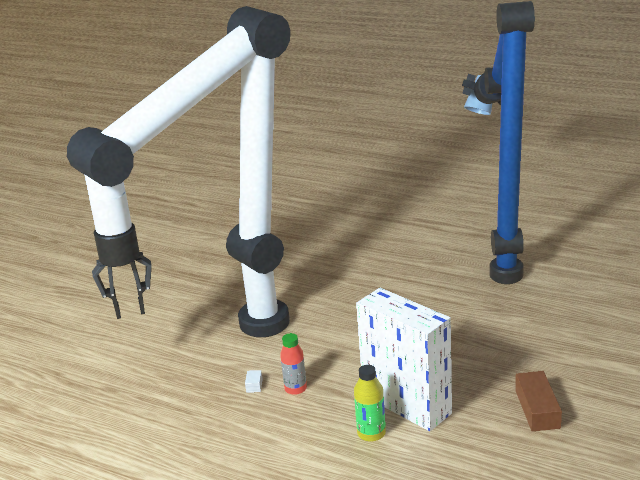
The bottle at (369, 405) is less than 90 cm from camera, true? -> No.
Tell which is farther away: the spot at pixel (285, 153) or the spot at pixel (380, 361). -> Depth comparison of the spot at pixel (285, 153) and the spot at pixel (380, 361): the farther is the spot at pixel (285, 153).
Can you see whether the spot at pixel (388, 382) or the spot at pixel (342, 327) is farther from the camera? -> Measured from the camera, the farther of the spot at pixel (388, 382) and the spot at pixel (342, 327) is the spot at pixel (342, 327).
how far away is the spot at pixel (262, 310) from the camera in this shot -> Relative to the camera, the spot at pixel (262, 310) sits at a depth of 200 cm.
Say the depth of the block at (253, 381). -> The camera is separated from the block at (253, 381) by 184 cm.
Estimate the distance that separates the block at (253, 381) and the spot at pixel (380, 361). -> The direct distance between the block at (253, 381) and the spot at pixel (380, 361) works out to 27 cm.
